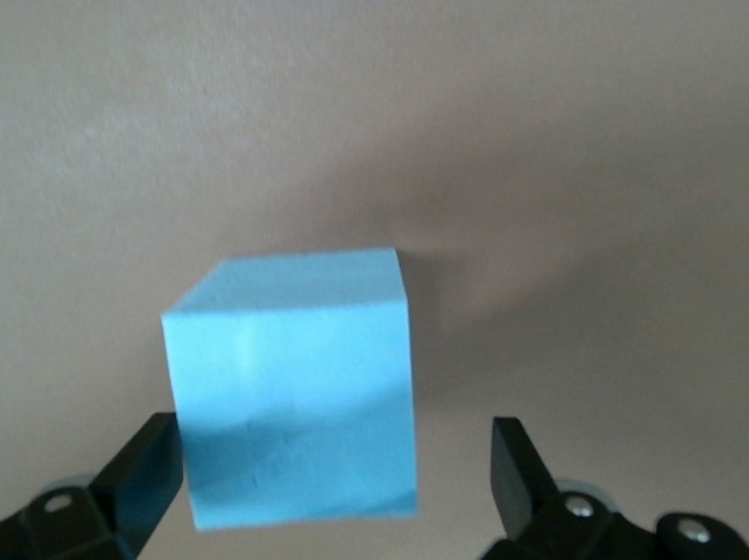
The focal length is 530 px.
Lining my fingers up with the blue block takes a sideways move of 1.0 cm to the left.
The z-distance from the camera to the blue block is 12.3 cm.
Judging by the wrist camera, the tool tip reaches alignment with the blue block by moving up.
